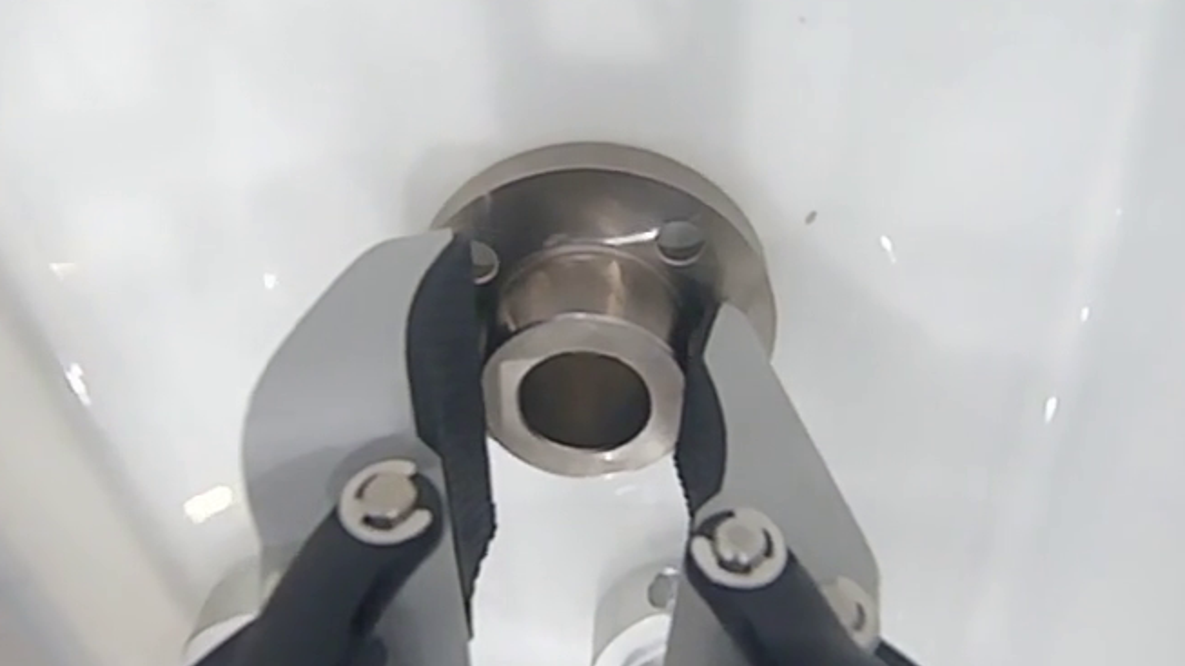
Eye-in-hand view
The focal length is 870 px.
If the image is read out row by row starting from the top, is the round metal hub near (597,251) reached before the central bore?
(A) yes
(B) no
Answer: (A) yes
If a banner gradually covered the image from the top down, which of the round metal hub or the central bore would be hidden first?
(A) the round metal hub
(B) the central bore
Answer: (A) the round metal hub
